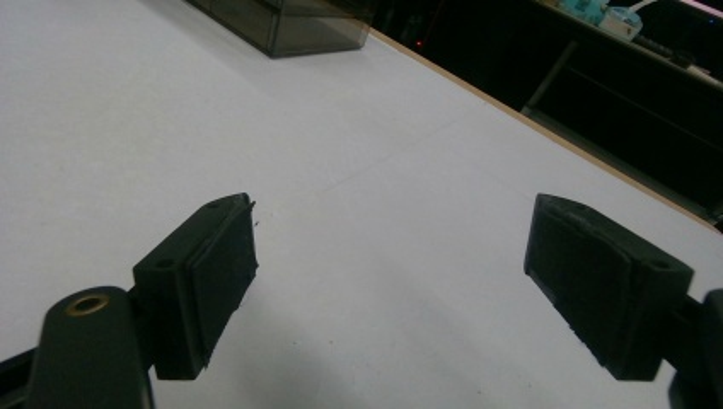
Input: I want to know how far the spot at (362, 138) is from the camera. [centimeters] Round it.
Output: Roughly 25 cm.
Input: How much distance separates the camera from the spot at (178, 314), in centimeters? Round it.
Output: Roughly 6 cm.
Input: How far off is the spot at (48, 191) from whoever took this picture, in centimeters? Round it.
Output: Roughly 14 cm.
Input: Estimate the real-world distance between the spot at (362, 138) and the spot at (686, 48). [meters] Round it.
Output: Roughly 1.49 m.
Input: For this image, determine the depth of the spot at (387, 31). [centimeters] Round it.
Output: Roughly 176 cm.
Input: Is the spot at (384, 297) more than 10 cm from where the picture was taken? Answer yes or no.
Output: Yes.
